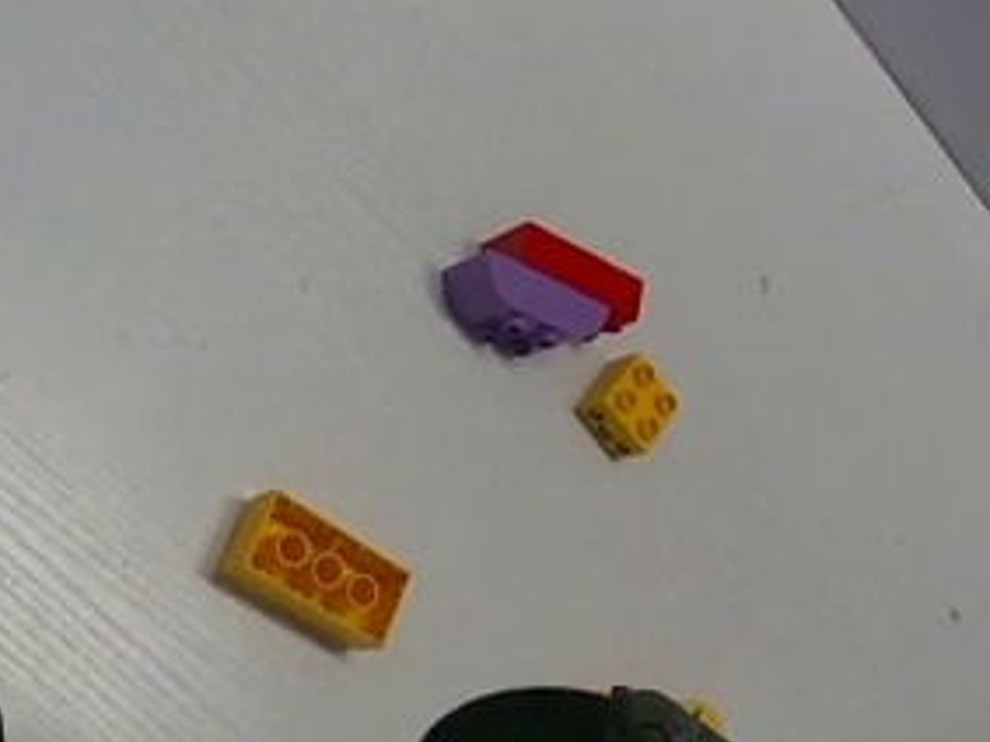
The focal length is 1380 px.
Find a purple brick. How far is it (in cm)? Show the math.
Pixel: (501, 302)
Opposite edges: (443, 273), (580, 342)
Size in the image = √((580 − 443)² + (342 − 273)²) = 153 px
Physical size ≈ 6.2 cm
Depth = focal length × physical size / size in the image = 1380 × 6.2 / 153 = 55.9 cm
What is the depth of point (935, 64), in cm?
71.8
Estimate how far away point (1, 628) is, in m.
0.451
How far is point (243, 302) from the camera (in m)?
0.511
